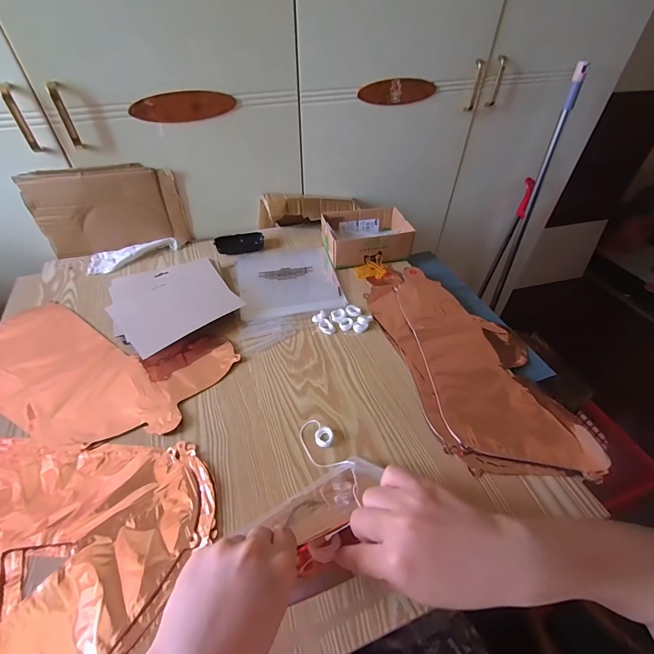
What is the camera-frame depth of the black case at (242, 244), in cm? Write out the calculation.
Edges: (215, 246), (264, 238)
True size across the line of sight ≈ 11.5 cm
Size in pixels = √((264 - 215)² + (246 - 238)²) = 50 px
Focal length ≈ 340 px
Depth = focal length · true size / size in pixels = 340 · 11.5 / 50 = 78.2 cm
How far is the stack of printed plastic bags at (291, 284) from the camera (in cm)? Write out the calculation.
Edges: (238, 289), (337, 277)
True size across the line of sight ≈ 20.6 cm
Size in pixels = √((337 - 238)² + (289 - 277)²) = 100 px
Depth = focal length · true size / size in pixels = 340 · 20.6 / 100 = 70.0 cm
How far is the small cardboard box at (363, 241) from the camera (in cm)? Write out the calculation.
Edges: (323, 241), (415, 231)
True size across the line of sight ≈ 20.9 cm
Size in pixels = √((415 - 323)² + (241 - 231)²) = 93 px
Depth = focal length · true size / size in pixels = 340 · 20.9 / 93 = 76.4 cm
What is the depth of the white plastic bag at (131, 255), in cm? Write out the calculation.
Edges: (87, 267), (179, 246)
True size across the line of sight ≈ 20.5 cm
Size in pixels = √((179 - 87)² + (267 - 246)²) = 94 px
Depth = focal length · true size / size in pixels = 340 · 20.5 / 94 = 74.1 cm
